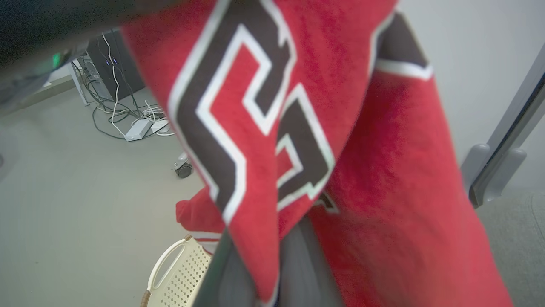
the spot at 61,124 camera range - 4.6 ft.
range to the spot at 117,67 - 4.8 ft.
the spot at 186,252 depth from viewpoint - 1.6 ft.
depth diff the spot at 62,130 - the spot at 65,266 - 2.3 ft.
